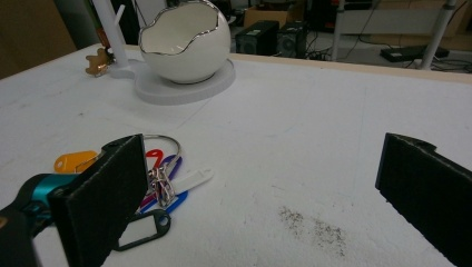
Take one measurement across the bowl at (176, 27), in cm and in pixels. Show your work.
Actual size ≈ 12.6 cm
Opposite edges: (145, 59), (228, 28)
Size in pixels = √((228 − 145)² + (59 − 28)²) = 89 px
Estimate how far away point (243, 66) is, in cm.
43.8
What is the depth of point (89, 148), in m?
0.285
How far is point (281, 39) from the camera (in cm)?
174.7
